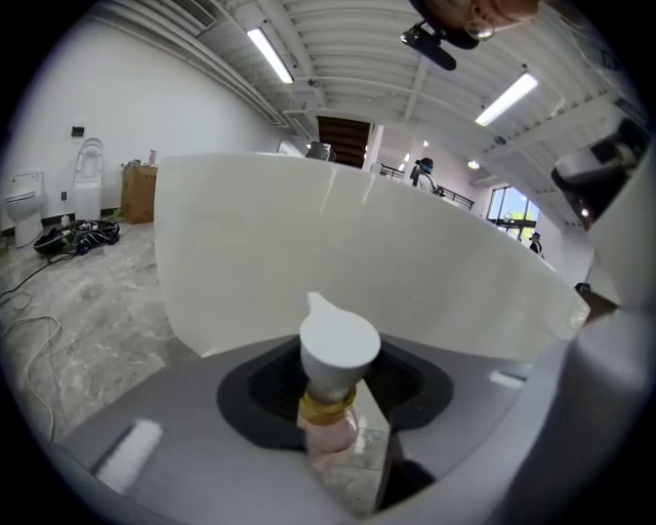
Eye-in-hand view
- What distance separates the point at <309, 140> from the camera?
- 13.2 feet
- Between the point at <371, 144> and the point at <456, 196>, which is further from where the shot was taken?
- the point at <456, 196>
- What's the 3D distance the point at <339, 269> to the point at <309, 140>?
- 17.1 feet
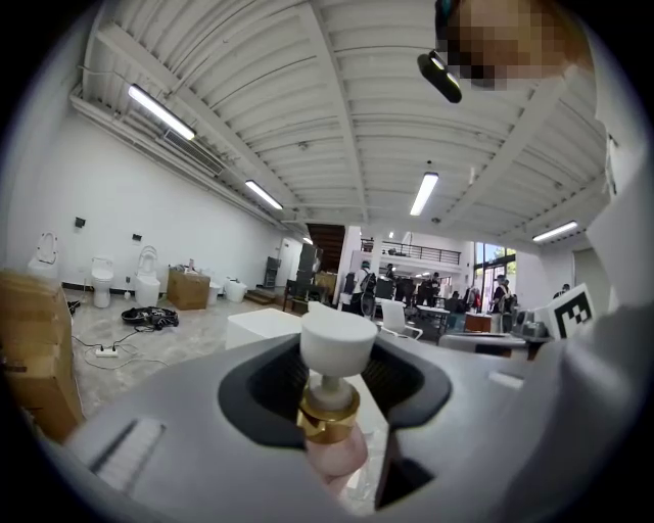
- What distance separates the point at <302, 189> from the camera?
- 10.4 feet
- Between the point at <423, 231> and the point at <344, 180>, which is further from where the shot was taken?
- the point at <423, 231>
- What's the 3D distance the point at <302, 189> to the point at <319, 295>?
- 9.4 feet
